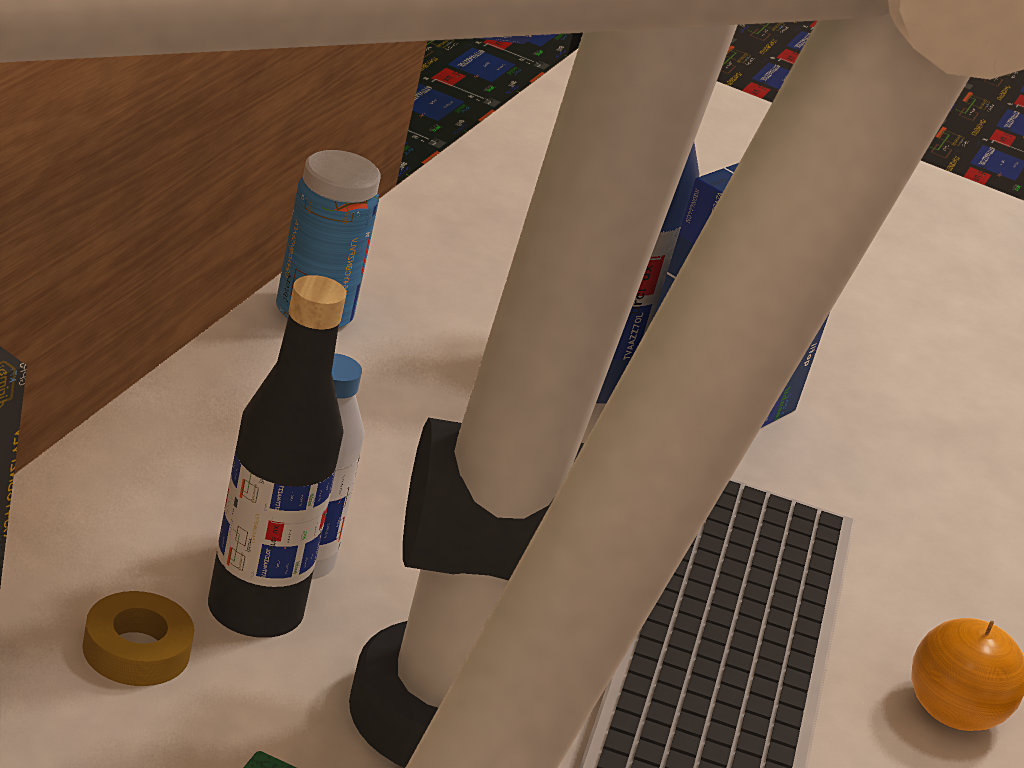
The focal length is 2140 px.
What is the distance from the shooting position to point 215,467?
1436 millimetres

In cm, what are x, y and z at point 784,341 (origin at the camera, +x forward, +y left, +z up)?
(75.8, -9.6, 1.5)

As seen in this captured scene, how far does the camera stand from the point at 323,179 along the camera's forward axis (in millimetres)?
1541

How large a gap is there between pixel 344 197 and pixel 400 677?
432 millimetres

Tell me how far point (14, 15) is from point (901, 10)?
273mm

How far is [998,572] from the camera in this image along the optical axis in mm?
1539

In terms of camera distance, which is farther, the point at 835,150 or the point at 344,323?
the point at 344,323

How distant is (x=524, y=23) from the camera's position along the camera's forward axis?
668 mm

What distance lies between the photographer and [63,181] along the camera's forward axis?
5.523 feet

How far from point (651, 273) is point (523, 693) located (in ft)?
2.476

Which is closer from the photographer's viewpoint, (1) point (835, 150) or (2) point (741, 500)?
(1) point (835, 150)

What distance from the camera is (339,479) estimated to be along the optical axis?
132.0 cm

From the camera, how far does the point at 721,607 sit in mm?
1403

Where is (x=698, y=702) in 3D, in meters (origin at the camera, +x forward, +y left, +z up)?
(1.315, -0.114, -0.195)

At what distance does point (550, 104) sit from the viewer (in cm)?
203.9

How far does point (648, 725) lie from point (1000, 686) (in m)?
0.230

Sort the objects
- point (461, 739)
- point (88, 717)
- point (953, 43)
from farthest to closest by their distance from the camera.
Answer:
1. point (88, 717)
2. point (461, 739)
3. point (953, 43)
